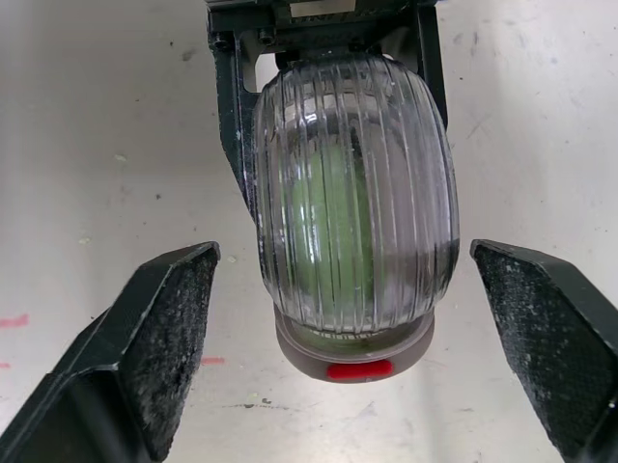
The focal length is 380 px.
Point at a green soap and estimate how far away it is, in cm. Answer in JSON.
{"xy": [331, 269], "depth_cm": 8.4}
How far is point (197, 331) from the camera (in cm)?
8.6
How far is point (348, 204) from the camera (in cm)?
8.3
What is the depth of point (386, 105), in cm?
8.7
